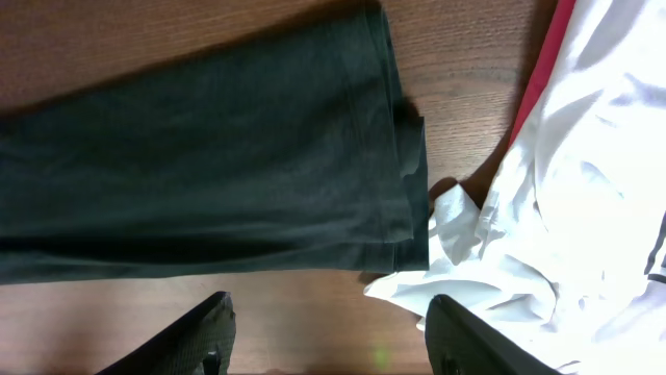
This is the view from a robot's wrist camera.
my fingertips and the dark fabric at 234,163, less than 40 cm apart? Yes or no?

Yes

